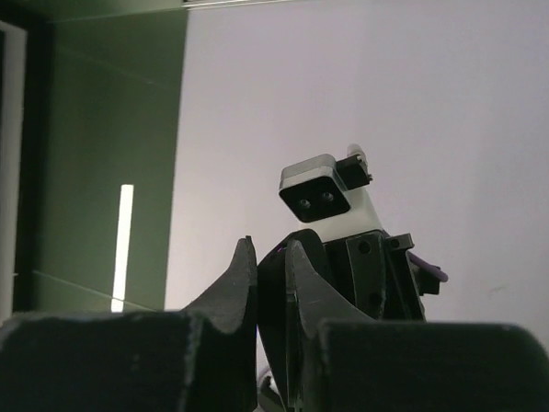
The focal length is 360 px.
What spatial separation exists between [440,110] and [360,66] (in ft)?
0.654

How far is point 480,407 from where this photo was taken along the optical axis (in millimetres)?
30

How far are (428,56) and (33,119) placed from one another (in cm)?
138.1

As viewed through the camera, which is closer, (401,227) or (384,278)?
(384,278)

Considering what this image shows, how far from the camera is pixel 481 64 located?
0.693 m

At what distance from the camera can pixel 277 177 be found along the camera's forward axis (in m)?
0.818

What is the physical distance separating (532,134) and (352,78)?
0.359 meters

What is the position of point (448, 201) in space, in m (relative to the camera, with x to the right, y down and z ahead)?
(0.353, -0.008, 0.723)

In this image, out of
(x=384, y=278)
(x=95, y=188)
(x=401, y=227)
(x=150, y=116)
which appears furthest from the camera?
(x=95, y=188)

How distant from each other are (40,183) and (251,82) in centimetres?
101.0

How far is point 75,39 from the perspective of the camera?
1254mm

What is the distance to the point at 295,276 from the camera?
0.103 m

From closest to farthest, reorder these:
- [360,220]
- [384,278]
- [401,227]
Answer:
[384,278]
[360,220]
[401,227]

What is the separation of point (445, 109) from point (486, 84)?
0.084 meters

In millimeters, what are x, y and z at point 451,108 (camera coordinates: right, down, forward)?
(357, -197, 716)

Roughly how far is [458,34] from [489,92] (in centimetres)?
13.3

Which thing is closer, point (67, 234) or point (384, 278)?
point (384, 278)

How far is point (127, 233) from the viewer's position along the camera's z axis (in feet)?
3.943

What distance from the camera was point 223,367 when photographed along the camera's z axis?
53mm

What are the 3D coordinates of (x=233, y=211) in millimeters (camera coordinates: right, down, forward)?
(-99, 12, 866)

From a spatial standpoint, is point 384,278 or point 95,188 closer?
point 384,278

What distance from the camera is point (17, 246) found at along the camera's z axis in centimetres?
143.2

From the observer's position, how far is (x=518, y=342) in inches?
1.29
